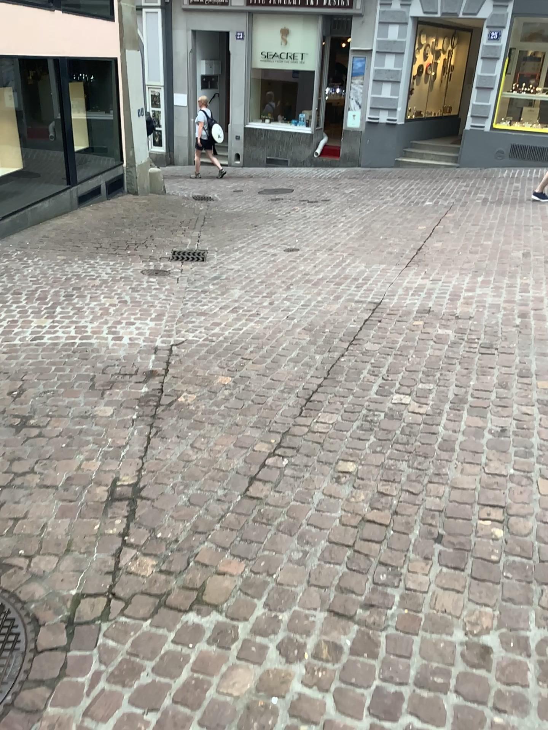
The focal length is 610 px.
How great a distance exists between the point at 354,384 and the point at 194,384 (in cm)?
94

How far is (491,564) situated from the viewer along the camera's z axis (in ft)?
6.89

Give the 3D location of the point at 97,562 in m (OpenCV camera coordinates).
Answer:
(-0.64, 0.74, 2.20)

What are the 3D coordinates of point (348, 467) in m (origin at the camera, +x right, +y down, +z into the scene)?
(0.33, 0.49, 2.69)

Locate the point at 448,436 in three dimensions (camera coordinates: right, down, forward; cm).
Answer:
(84, 38, 290)

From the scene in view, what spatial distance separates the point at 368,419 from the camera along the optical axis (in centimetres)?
311

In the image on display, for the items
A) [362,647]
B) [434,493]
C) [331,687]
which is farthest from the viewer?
[434,493]

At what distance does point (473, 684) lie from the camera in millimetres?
1679

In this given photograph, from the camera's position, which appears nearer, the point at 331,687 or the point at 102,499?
the point at 331,687

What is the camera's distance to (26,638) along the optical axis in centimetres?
188

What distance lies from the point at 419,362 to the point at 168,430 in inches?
63.8

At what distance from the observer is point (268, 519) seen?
239cm

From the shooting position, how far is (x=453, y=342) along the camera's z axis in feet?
13.2

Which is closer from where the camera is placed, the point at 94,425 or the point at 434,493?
the point at 434,493

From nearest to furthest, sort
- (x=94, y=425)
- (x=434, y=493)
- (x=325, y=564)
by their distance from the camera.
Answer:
(x=325, y=564) → (x=434, y=493) → (x=94, y=425)

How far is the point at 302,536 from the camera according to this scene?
2287 millimetres

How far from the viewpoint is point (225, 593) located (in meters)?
2.04

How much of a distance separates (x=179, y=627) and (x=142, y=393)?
177cm

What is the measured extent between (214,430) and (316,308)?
197cm

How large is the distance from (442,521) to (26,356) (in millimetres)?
2847

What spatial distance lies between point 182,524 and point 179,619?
482 mm

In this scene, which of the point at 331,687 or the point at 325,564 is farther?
the point at 325,564

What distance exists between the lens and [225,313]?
4.75m
